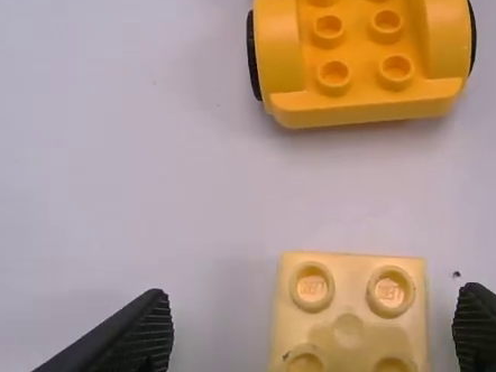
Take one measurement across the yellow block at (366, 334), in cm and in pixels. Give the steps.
Physical size ≈ 3.1 cm
Edges: (273, 334), (426, 334)
Apparent size = 426 − 273 = 153 px
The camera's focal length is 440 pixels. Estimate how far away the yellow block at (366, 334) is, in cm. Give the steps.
Distance from the camera = focal length × physical size ÷ apparent size = 440 × 3.1 ÷ 153 = 8.9 cm
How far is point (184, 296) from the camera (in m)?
0.11
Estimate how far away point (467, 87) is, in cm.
13.8
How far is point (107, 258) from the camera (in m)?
0.12
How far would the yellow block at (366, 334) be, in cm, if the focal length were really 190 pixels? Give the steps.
Distance from the camera = focal length × physical size ÷ apparent size = 190 × 3.1 ÷ 153 = 3.8 cm
